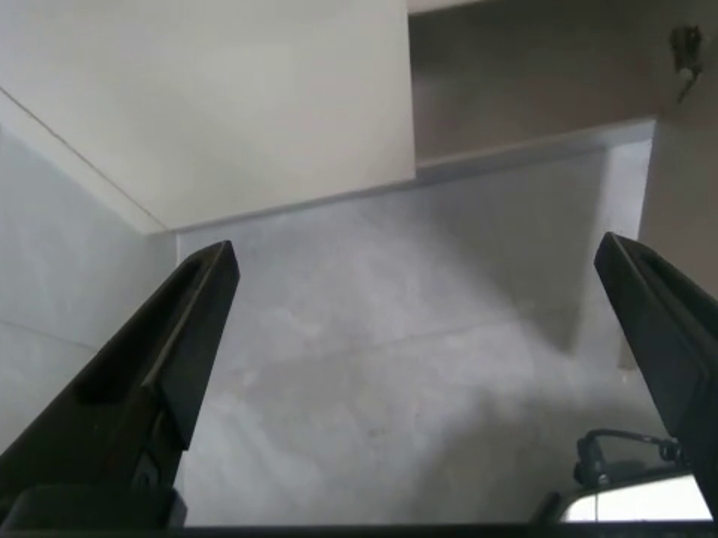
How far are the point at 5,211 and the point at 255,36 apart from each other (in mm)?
304

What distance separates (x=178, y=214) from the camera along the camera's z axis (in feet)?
2.284

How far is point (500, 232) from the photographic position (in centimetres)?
80.1

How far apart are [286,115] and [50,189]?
10.93 inches

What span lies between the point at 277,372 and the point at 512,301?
38.2 cm

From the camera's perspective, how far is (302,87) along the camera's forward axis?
20.32 inches

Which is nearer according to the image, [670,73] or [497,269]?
[670,73]

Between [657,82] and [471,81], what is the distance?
25.6 centimetres

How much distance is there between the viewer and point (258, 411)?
750mm

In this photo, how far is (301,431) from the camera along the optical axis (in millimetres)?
737

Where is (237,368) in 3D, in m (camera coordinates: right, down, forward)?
(-0.188, 0.154, 0.770)

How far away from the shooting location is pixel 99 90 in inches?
18.91

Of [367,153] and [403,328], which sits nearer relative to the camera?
[367,153]

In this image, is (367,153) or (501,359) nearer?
(367,153)

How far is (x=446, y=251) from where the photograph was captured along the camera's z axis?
2.619ft

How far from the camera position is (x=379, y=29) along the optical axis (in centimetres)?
46.4

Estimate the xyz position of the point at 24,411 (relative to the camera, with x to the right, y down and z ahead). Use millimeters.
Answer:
(-324, 139, 489)

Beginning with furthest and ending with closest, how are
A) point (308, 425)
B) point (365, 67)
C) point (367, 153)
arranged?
point (308, 425)
point (367, 153)
point (365, 67)

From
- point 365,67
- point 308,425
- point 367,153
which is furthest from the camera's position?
point 308,425

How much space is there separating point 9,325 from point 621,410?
77.0 cm

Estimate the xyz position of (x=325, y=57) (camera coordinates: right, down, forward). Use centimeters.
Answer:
(-3.3, -20.6, 48.4)

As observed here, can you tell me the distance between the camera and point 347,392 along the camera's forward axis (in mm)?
747

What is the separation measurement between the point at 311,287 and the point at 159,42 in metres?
0.435
